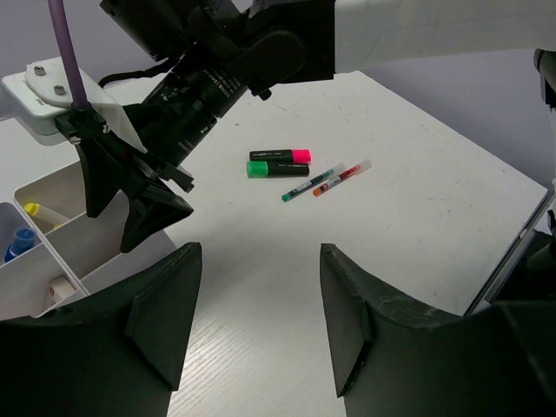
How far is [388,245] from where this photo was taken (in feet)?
1.703

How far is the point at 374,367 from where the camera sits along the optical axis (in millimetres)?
70

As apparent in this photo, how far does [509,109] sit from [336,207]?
446 mm

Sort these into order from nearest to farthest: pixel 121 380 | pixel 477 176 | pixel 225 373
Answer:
1. pixel 121 380
2. pixel 225 373
3. pixel 477 176

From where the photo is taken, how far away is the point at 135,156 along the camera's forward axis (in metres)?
0.256

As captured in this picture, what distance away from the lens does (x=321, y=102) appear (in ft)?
2.372

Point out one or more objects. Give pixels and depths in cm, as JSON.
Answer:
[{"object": "thin green pen", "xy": [311, 184], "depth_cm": 56.6}, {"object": "white worktop", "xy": [418, 226], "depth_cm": 55.1}, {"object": "thin red pen", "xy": [341, 177], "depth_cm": 59.0}]

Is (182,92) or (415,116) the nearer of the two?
(182,92)

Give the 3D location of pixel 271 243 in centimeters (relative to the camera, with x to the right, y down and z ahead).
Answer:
(0.0, 4.5, 48.9)

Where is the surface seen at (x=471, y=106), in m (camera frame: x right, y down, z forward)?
(0.432, -0.228, 0.730)

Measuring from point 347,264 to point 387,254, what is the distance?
1.383 ft

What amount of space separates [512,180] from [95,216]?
2.388 feet

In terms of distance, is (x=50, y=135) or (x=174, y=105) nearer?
(x=50, y=135)

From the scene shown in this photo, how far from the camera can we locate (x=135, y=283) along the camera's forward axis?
0.095 m

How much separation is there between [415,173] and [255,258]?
1.171ft

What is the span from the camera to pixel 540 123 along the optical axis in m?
0.655

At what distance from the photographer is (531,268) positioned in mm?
504

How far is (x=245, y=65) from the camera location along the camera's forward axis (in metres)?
0.246
